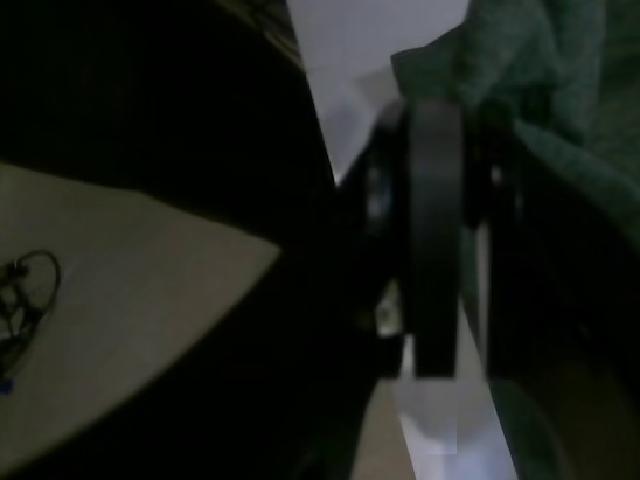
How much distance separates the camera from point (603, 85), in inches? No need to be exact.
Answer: about 10 in
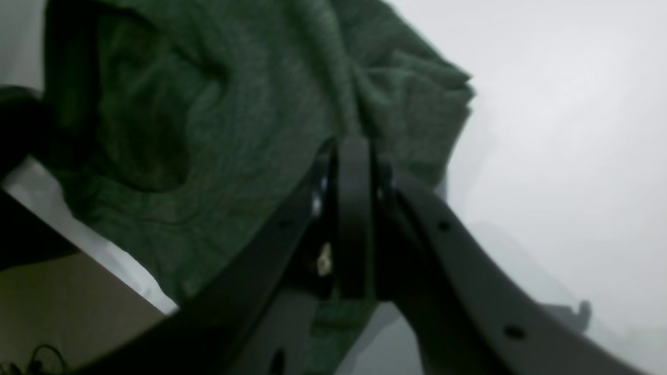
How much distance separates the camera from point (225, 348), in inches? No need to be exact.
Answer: about 2 in
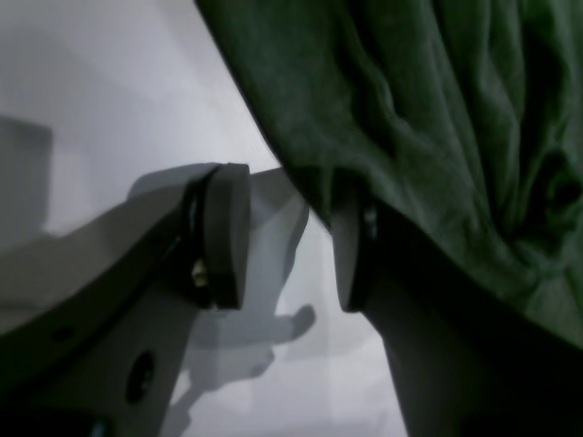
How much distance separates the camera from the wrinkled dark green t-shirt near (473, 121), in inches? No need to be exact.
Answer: about 5 in
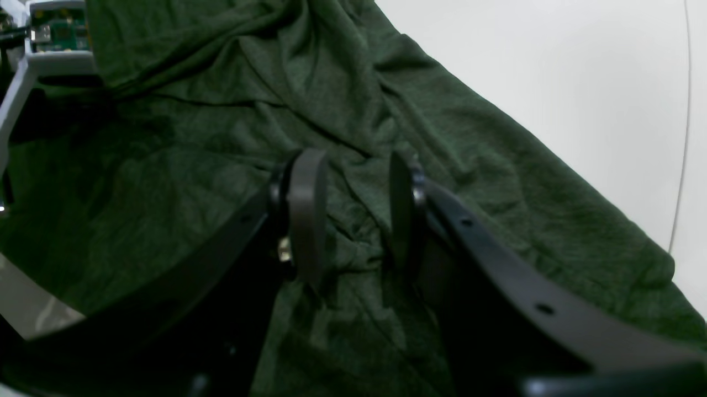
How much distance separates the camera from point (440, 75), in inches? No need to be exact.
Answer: about 8 in
